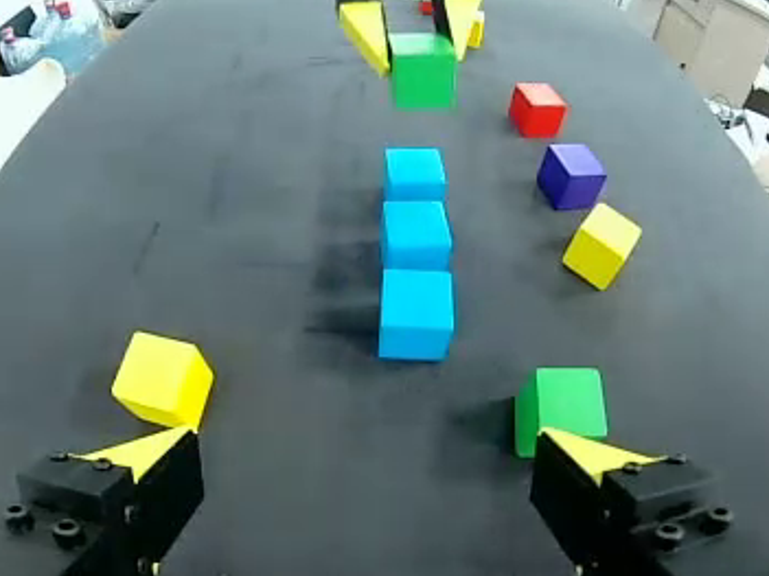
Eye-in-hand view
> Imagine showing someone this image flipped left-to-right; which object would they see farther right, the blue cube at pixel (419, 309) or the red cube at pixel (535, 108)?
the blue cube
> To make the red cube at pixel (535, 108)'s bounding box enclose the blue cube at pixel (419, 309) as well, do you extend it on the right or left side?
left
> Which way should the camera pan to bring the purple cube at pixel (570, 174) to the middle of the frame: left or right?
right
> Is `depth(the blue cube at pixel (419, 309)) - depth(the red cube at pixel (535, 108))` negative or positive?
negative
